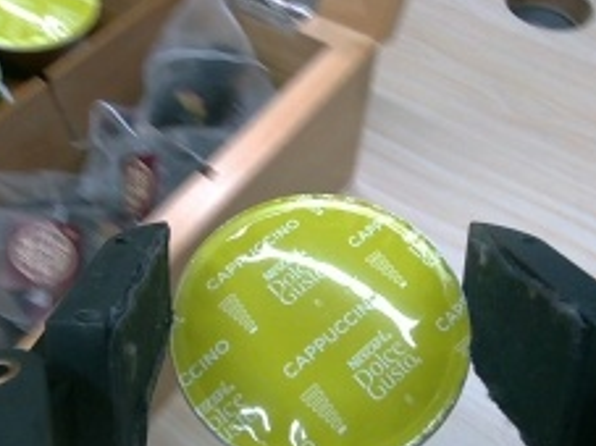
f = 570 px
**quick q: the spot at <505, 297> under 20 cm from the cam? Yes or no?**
yes

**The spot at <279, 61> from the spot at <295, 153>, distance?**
~4.7 cm

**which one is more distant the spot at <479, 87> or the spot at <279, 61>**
the spot at <479, 87>

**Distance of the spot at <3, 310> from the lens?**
~14.8 cm

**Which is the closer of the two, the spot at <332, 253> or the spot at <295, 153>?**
the spot at <332, 253>

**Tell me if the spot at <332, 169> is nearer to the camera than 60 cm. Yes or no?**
yes

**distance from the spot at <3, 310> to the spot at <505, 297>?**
~12.6 cm

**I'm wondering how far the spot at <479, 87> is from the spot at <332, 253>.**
~23.0 cm

